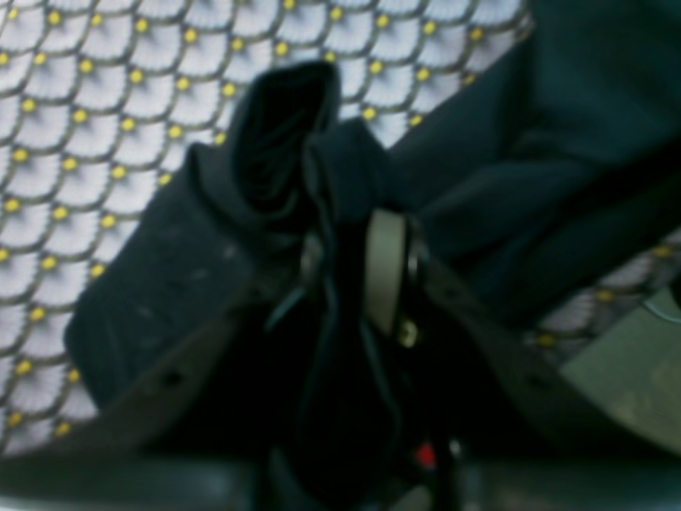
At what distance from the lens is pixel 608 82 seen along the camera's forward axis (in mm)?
171

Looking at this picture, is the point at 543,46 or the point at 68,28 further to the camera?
the point at 68,28

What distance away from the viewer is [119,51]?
223mm

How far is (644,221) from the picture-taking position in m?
0.171

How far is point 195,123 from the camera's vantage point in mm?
217

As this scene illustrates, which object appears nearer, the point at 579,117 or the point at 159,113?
the point at 579,117

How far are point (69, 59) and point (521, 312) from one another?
0.914ft

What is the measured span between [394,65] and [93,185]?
0.179 meters

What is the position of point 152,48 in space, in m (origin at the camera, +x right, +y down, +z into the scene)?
(-0.106, -0.117, 0.222)

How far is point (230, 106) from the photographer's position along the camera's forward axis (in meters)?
0.216

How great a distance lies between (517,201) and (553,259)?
33 millimetres

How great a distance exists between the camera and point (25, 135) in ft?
0.729

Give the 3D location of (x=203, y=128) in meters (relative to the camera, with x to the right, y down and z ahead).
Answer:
(-0.076, -0.070, 0.217)

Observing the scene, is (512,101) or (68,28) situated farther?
(68,28)

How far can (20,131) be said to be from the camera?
8.76 inches

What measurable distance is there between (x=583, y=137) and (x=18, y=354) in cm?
30.2

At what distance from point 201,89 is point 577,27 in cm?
19.4

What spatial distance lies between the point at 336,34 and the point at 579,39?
0.123 metres

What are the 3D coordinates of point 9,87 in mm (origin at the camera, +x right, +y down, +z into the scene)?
(-189, -96, 226)

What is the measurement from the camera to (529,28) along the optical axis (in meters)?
0.205

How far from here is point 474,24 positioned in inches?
8.26
